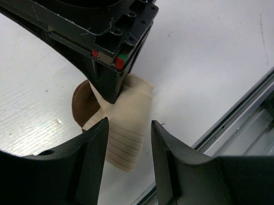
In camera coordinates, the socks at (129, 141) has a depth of 16.4 cm.
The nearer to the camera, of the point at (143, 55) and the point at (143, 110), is the point at (143, 110).
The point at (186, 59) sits 23.8 cm from the camera.
